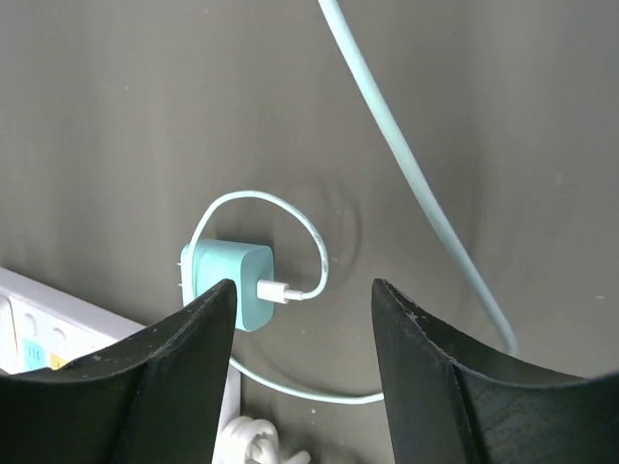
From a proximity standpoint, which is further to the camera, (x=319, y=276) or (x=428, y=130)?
(x=319, y=276)

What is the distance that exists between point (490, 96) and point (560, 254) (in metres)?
0.064

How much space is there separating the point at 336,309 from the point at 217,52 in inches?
5.85

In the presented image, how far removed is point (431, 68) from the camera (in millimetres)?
156

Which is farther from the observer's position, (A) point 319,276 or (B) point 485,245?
(A) point 319,276

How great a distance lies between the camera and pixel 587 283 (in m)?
0.140

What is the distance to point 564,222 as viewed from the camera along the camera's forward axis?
0.141m

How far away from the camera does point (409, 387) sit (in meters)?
0.092

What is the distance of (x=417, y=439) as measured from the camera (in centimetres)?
8.6

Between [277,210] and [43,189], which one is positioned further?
[43,189]

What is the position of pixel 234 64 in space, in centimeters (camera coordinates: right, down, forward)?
(-3.9, -8.7, 20.5)

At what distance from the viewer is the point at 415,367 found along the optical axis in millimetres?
87

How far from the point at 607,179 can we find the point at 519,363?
0.313ft

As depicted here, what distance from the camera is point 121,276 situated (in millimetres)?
283

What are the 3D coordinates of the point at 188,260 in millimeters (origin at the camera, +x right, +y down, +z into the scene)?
(-62, 15, 202)

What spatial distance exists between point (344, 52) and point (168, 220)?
14.8cm

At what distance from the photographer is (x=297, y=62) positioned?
186mm

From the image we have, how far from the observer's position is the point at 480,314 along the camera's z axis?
16.1 cm

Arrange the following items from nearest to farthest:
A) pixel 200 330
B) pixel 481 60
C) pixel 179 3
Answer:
pixel 200 330 < pixel 481 60 < pixel 179 3

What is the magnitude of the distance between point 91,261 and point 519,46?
0.303 metres

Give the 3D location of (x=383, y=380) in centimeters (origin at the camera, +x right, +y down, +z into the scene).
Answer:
(2.3, 4.7, 12.3)

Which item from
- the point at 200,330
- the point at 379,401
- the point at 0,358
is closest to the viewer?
the point at 200,330

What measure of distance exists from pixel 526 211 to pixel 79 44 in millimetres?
293
